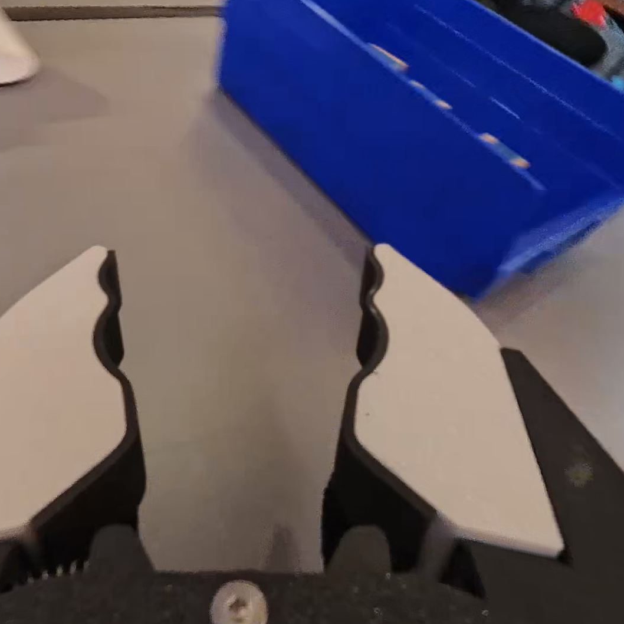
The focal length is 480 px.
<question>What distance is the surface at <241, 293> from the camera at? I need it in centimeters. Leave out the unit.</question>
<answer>26.5</answer>
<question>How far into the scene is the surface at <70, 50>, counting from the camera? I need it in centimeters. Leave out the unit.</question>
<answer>34.9</answer>
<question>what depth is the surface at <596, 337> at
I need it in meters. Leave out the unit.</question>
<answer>0.356</answer>
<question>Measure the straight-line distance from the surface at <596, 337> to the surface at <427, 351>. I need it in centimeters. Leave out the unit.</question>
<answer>31.3</answer>
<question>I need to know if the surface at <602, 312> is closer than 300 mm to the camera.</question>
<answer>Nope.</answer>
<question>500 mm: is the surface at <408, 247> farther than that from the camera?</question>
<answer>Nope.</answer>
